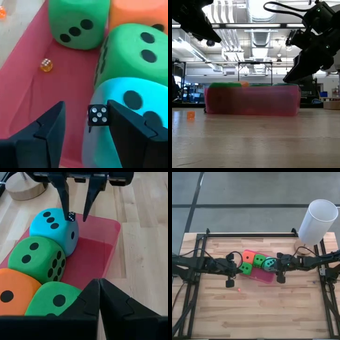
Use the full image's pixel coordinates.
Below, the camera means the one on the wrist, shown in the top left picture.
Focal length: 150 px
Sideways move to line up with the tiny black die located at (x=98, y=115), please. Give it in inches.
Right: 0.2 inches

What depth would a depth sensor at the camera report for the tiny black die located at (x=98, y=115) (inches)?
4.1 inches

